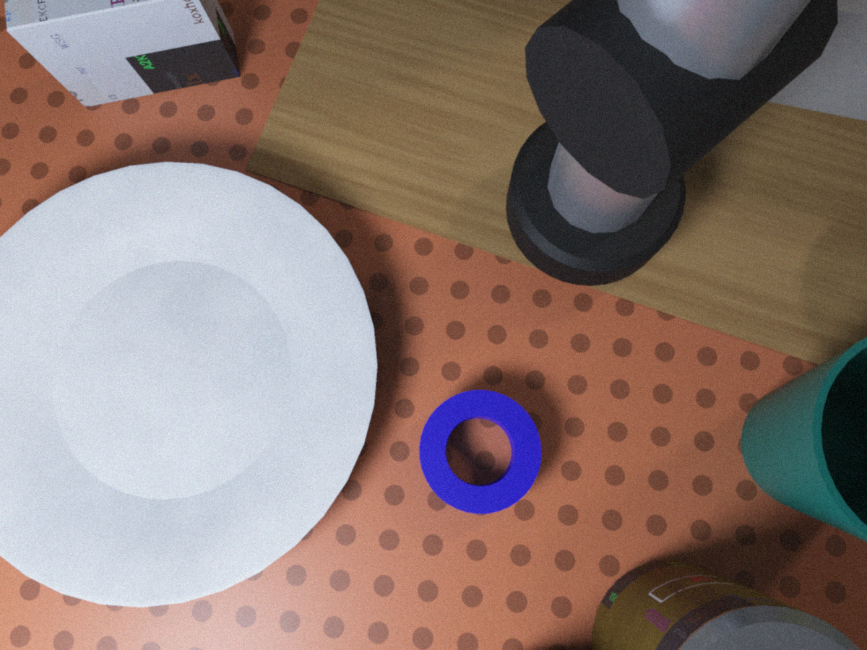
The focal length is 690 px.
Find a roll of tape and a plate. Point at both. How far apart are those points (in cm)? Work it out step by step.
Roll of tape: at (516, 467), depth ≈ 31.7 cm
Plate: at (173, 383), depth ≈ 34.3 cm
Gap in the image plane ≈ 17.1 cm
Depth gap = 34.3 − 31.7 = 2.6 cm
Straight-line distance = √(gap in the image plane² + depth gap²) = √(17.1² + 2.6²) = 17.3 cm
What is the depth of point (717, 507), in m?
0.330
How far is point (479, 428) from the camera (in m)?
0.340
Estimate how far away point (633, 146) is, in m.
0.208
